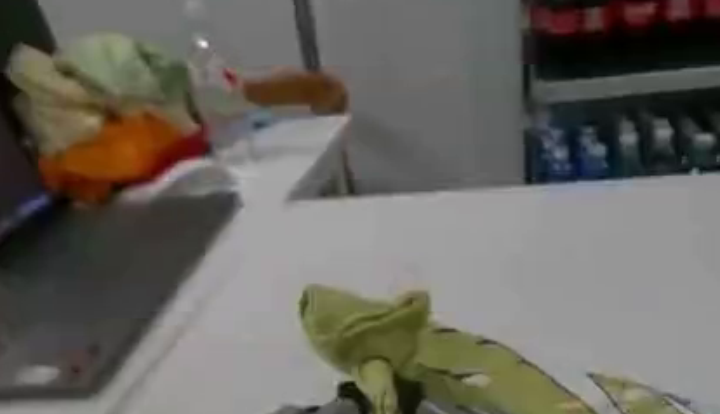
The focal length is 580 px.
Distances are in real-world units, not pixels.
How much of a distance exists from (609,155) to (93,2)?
5.814 ft

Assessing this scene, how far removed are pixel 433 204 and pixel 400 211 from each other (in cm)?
3.6

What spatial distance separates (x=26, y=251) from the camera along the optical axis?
61.9cm

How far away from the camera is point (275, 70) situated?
1.98m

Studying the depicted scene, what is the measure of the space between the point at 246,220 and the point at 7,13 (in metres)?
0.49

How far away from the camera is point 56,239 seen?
639 mm

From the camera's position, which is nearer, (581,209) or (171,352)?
(171,352)

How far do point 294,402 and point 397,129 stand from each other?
66.00 inches

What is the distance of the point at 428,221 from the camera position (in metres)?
0.56

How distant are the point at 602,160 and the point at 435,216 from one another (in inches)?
34.17

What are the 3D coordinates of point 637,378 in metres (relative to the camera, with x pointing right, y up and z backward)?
(0.160, -0.099, -0.328)

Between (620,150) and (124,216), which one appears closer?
(124,216)

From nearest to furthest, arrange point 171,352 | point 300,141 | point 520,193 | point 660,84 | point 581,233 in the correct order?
point 171,352 < point 581,233 < point 520,193 < point 300,141 < point 660,84

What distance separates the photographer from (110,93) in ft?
2.67

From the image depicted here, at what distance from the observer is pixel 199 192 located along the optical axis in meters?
0.74

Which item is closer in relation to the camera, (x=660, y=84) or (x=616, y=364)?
(x=616, y=364)

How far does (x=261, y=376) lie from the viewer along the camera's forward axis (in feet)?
1.24

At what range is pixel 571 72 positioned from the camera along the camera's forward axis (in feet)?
4.16

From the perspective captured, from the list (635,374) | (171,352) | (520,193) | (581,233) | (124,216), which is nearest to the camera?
(635,374)

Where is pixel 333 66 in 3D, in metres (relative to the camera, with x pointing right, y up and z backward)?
(-0.090, 0.460, -1.937)

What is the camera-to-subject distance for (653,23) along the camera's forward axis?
1.20m

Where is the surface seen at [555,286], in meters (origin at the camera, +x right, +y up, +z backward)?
(0.146, -0.059, -0.428)

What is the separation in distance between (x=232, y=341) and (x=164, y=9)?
184.2 cm
